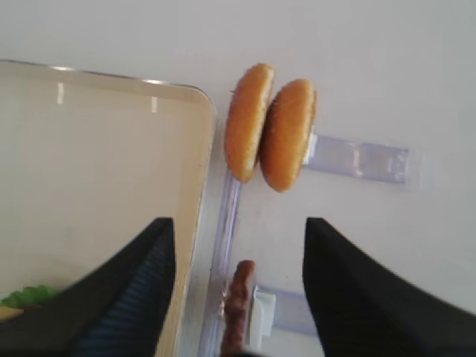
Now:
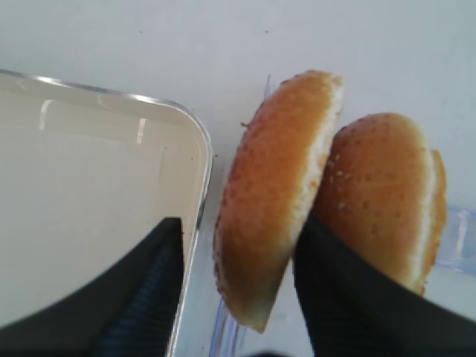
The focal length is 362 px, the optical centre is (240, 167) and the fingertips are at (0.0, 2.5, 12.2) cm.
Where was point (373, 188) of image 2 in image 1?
[287, 105]
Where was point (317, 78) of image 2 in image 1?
[261, 67]
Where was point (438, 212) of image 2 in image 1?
[312, 111]
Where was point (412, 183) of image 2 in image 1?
[301, 100]
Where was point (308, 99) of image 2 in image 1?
[258, 75]
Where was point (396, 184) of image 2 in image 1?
[295, 102]
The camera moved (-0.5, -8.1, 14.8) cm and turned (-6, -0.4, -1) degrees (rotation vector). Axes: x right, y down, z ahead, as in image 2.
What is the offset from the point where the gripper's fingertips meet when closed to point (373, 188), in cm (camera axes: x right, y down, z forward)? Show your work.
Match in image 1: (287, 105)
Lens distortion: small
Corrected for the turn = (287, 105) rotated by (6, 0.4, 1) degrees = (292, 66)
Parallax in y = 66 - 188 = -122 px
Pixels from centre = 66 - 167 = -101 px
Depth = (focal length · move down - pixels from centre · move ahead) / parallax = (362 · (-8.1) - (-101) · 14.8) / (-122) = (-2932.2 - (-1494.8)) / (-122) = -1437.4 / (-122) = 11.8 cm
Right of the camera = (x - centre x) · depth / focal length = (373 - 240) · 11.8 / 362 = 4.3 cm
Down from the camera = (y - centre y) · depth / focal length = (188 - 167) · 11.8 / 362 = 0.7 cm
From the fingertips = (right, down, depth) - fingertips = (4.3, 0.7, 11.8) - (0.0, 2.5, 12.2) = (4.3, -1.8, -0.4) cm
Between the fingers? no
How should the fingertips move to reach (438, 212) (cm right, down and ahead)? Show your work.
Match in image 1: (312, 111)
Lens distortion: small
Corrected for the turn = (312, 111) rotated by (6, 0.4, 1) degrees = (318, 73)
Parallax in y = 73 - 212 = -139 px
Pixels from centre = 73 - 167 = -94 px
Depth = (focal length · move down - pixels from centre · move ahead) / parallax = (362 · (-8.1) - (-94) · 14.8) / (-139) = (-2932.2 - (-1391.2)) / (-139) = -1541 / (-139) = 11.1 cm
Right of the camera = (x - centre x) · depth / focal length = (438 - 240) · 11.1 / 362 = 6.1 cm
Down from the camera = (y - centre y) · depth / focal length = (212 - 167) · 11.1 / 362 = 1.4 cm
From the fingertips = (right, down, depth) - fingertips = (6.1, 1.4, 11.1) - (0.0, 2.5, 12.2) = (6.1, -1.1, -1.1) cm
Between the fingers? no
